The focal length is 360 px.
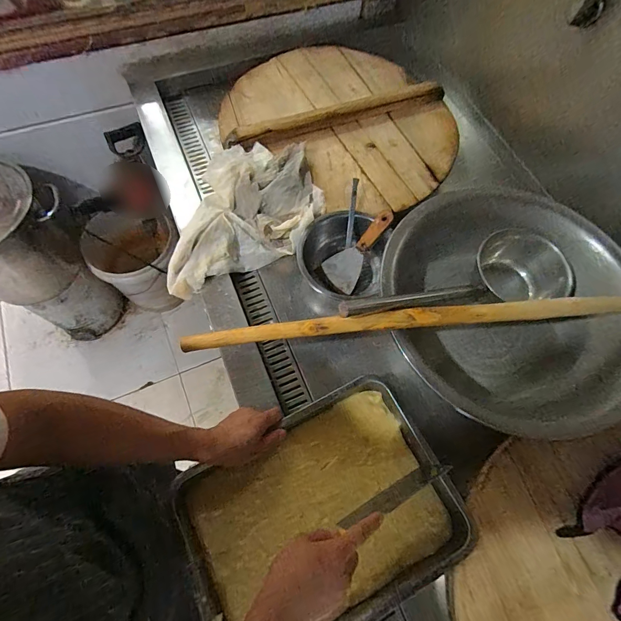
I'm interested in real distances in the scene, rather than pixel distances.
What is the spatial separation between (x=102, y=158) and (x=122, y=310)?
62.4 centimetres

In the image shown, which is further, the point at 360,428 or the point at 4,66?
the point at 4,66

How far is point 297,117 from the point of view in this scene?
0.83 meters

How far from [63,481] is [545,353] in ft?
2.66

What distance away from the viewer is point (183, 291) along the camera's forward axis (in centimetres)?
69.4

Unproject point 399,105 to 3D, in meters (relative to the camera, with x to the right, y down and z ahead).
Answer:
(0.223, -0.510, 0.890)

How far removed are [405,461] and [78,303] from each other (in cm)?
126.7

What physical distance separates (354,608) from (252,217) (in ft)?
2.35

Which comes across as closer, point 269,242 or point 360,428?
point 360,428

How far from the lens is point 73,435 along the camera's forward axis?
403 mm

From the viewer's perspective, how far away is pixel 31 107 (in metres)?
0.98

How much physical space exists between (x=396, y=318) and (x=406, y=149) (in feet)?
1.62

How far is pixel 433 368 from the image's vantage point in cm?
67.1

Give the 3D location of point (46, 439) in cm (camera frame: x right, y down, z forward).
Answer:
(-28.5, 13.9, 38.6)

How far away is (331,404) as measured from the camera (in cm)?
59.9

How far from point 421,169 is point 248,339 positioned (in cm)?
57.8

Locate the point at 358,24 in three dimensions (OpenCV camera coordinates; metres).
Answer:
(0.148, -0.881, 1.101)

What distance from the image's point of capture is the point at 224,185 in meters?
0.79

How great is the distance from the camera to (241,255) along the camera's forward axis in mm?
752

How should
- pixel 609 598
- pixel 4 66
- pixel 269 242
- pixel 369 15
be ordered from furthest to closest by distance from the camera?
pixel 369 15, pixel 4 66, pixel 269 242, pixel 609 598

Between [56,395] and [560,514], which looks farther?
[560,514]

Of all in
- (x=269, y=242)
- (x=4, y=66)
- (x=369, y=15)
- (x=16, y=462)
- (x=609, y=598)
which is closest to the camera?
(x=16, y=462)

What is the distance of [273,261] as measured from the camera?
2.550 feet
